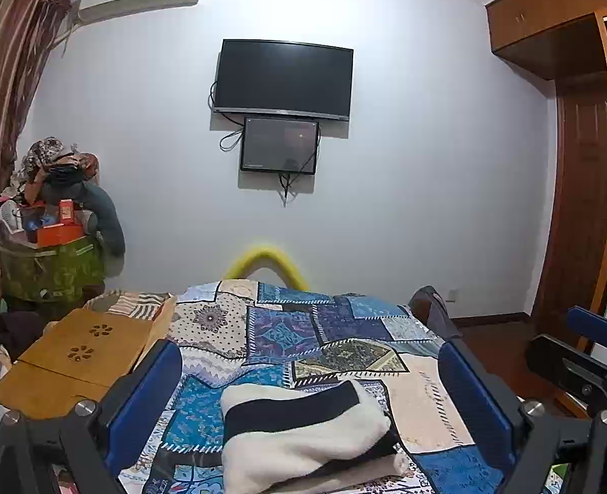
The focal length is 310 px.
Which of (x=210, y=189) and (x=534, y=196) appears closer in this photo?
(x=210, y=189)

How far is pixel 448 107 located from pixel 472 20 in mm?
826

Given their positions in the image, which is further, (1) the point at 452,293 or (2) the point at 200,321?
(1) the point at 452,293

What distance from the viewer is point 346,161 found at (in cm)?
167.8

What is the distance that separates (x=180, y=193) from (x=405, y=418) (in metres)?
1.556

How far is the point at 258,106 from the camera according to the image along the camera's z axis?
4.923 feet

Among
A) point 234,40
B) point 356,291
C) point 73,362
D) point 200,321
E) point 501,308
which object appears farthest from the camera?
point 501,308

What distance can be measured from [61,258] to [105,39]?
138.8 centimetres

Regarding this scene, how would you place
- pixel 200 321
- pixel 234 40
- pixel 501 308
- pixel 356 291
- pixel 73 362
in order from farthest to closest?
pixel 501 308, pixel 356 291, pixel 234 40, pixel 200 321, pixel 73 362

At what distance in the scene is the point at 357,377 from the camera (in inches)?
21.54

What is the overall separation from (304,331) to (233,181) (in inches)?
41.31

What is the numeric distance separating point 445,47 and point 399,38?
1.122ft

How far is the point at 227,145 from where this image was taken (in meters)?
1.589

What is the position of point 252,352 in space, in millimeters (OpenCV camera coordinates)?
(-132, 271, 761)

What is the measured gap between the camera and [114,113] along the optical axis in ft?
4.780

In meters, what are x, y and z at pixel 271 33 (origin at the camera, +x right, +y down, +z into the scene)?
(-0.189, -1.225, 1.470)

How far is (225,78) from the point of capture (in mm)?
1444

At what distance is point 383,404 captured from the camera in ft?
1.565

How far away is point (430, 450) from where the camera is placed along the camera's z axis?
1.197ft

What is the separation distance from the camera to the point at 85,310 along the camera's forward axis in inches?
33.31

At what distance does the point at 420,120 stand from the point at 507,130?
2.453 feet

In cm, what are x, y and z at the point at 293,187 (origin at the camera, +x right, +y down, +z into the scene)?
(-5.3, -32.3, 167.7)

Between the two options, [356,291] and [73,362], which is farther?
[356,291]
